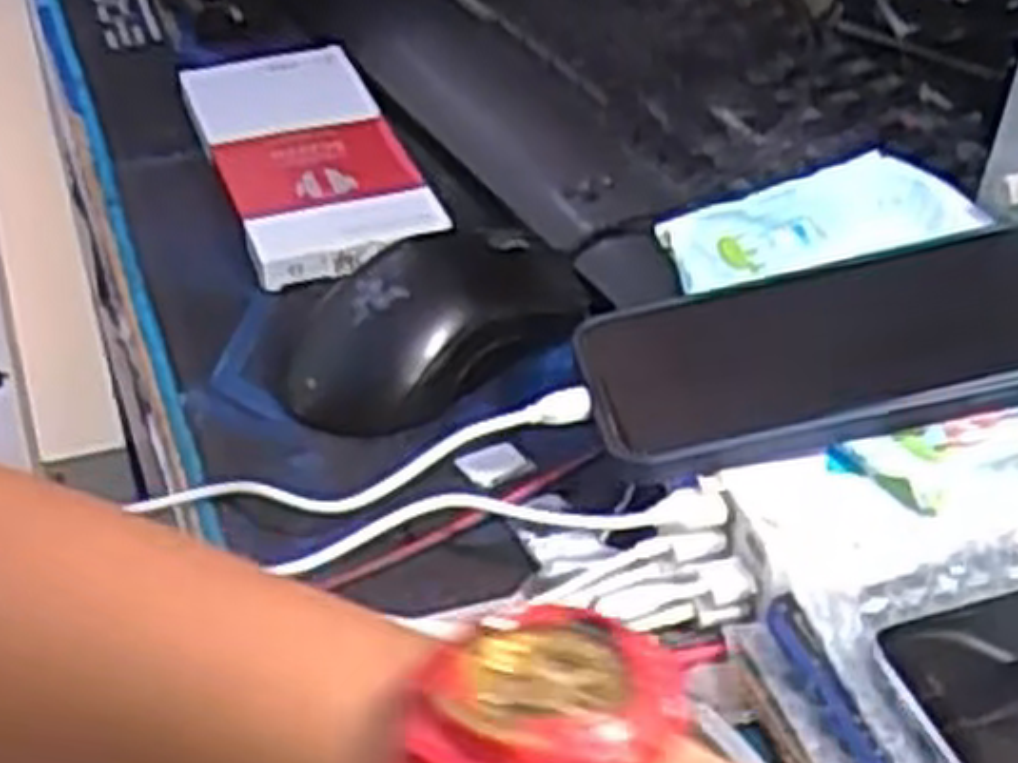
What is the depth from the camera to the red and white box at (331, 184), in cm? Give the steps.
Opposite edges: (253, 58), (346, 276)
Actual size parallel to the image plane: about 10.7 cm
Size in the image = sqrt((346 - 253)^2 + (276 - 58)^2) = 237 px
Focal length: about 1470 px
Depth = focal length * actual size / size in the image = 1470 * 10.7 / 237 = 66.4 cm
